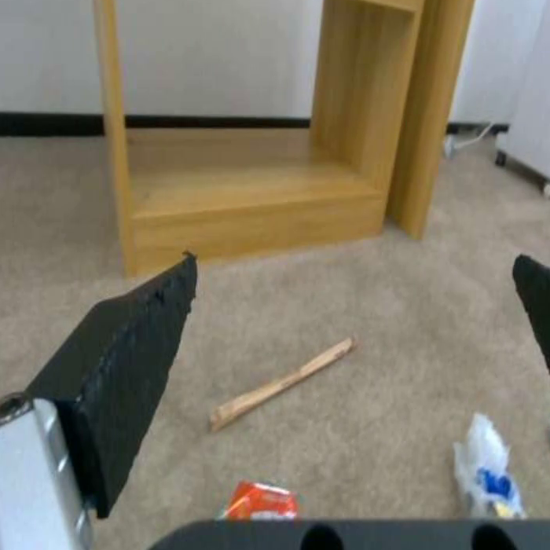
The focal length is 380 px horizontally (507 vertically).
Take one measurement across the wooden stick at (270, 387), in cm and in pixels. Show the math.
True size ~ 25.9 cm
Edge pixels: (211, 422), (354, 338)
Apparent size = sqrt((354 - 211)**2 + (422 - 338)**2) = 166 px
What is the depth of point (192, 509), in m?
0.425
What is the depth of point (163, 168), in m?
0.811
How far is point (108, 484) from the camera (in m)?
0.073
